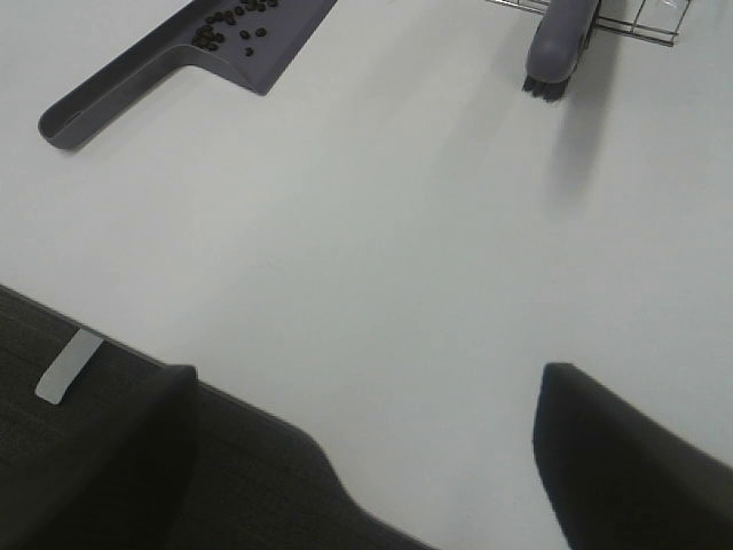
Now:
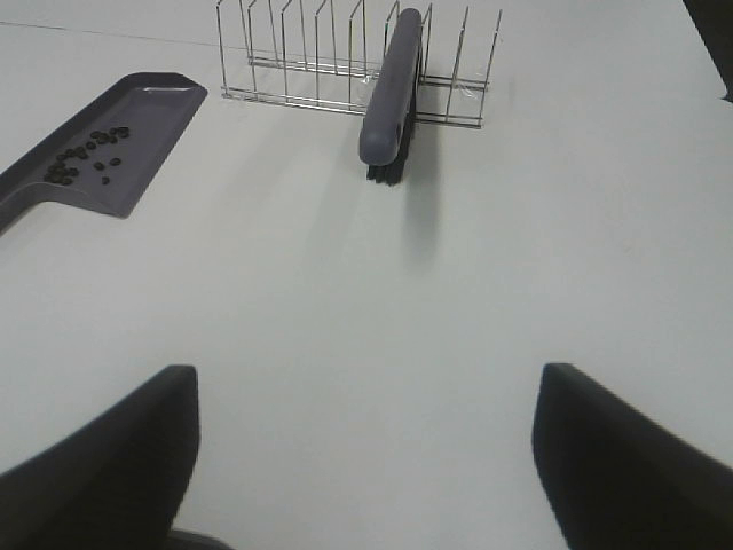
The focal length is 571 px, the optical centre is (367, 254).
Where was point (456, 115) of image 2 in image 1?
[646, 25]
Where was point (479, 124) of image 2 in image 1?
[671, 40]
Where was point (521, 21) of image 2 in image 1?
out of view
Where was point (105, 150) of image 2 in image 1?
[253, 18]
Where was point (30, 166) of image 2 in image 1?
[180, 25]
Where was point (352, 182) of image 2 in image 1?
[505, 92]
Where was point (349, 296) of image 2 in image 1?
[479, 222]
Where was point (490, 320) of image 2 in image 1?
[635, 279]
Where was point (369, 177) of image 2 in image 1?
[525, 87]
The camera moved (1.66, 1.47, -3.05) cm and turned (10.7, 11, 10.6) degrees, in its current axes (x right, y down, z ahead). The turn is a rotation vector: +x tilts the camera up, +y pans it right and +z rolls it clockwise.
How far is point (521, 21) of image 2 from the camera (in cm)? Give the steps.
In image 1: out of view, so can't triangulate
Estimated depth ≈ 81.4 cm
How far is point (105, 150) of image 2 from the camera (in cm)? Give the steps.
In image 1: (253, 18)
Lens distortion: small
With the camera's turn undone = (253, 18) rotated by (-10.7, -11, -10.6) degrees = (110, 159)
Disparity in y = 159 - 150 = 9 px, too small to triangulate
Estimated depth ≈ 58.3 cm
